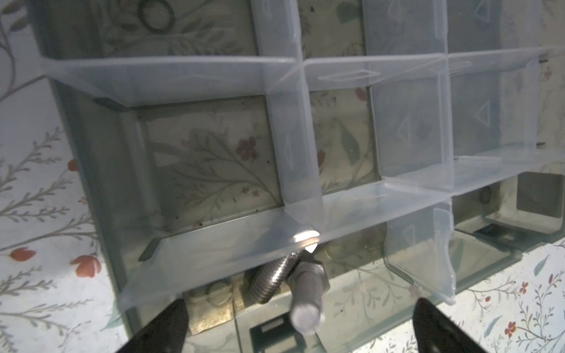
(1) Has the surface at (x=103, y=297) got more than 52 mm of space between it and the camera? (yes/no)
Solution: Yes.
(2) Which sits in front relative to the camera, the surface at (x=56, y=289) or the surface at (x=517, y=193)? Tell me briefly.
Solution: Going with the surface at (x=56, y=289).
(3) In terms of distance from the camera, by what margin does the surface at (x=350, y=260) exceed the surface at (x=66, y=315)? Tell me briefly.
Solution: By about 44 mm.
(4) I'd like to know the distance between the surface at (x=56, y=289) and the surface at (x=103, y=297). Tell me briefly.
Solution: It's about 19 mm.
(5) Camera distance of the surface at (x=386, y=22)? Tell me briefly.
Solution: Roughly 131 mm.
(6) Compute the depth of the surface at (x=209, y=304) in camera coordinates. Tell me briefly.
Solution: The depth is 139 mm.
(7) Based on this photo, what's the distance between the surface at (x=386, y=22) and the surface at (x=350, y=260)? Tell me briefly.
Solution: Close to 146 mm.
